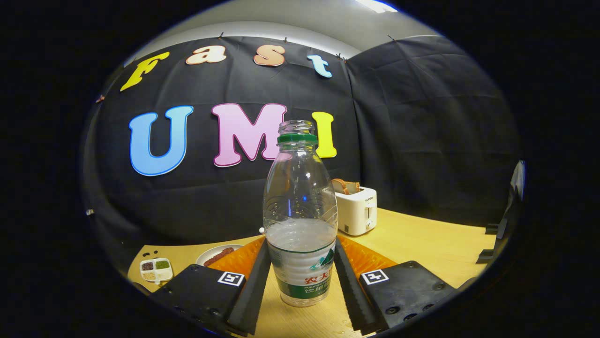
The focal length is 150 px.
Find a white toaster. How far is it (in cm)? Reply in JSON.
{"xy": [357, 204], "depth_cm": 43.1}
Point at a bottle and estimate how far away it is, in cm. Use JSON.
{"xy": [298, 197], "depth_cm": 9.9}
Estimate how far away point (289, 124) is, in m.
0.103
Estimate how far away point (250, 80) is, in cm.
55.6
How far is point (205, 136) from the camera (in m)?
0.465
